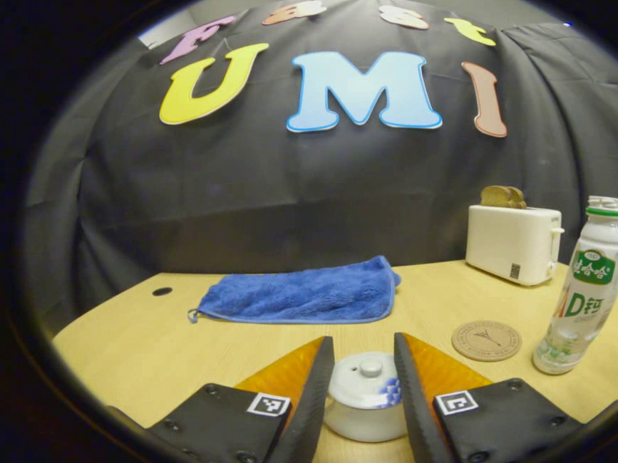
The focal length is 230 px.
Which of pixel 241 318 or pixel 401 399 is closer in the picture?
pixel 401 399

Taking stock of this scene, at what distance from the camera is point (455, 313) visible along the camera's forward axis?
274 millimetres

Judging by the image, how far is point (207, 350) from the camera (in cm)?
25.0

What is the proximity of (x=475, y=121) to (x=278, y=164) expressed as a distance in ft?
1.817

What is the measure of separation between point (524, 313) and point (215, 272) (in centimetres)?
69.2

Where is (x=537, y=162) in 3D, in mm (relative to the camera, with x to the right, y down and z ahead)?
(685, -269, 412)

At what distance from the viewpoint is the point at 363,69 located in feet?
1.523

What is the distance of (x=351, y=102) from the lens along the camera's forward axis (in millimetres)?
479

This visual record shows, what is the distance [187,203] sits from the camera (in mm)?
544

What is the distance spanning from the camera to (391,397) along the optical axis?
8.9 centimetres

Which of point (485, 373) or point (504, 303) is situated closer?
point (485, 373)

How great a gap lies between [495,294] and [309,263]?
41.9 cm

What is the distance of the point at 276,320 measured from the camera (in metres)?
0.329

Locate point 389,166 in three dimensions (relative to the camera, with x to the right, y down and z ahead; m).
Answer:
(0.179, -0.174, 0.490)

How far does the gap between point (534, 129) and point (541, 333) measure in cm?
73.2

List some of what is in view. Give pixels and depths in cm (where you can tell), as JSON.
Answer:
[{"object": "lid", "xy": [365, 384], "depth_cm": 10.3}, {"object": "counter", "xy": [138, 348]}, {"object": "water bottle", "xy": [582, 292]}, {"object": "blue towel", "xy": [302, 299], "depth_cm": 35.4}, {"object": "round coaster", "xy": [486, 341], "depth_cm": 18.1}, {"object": "teapot", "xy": [365, 413]}]

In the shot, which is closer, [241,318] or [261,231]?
[241,318]

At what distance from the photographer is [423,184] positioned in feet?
1.595
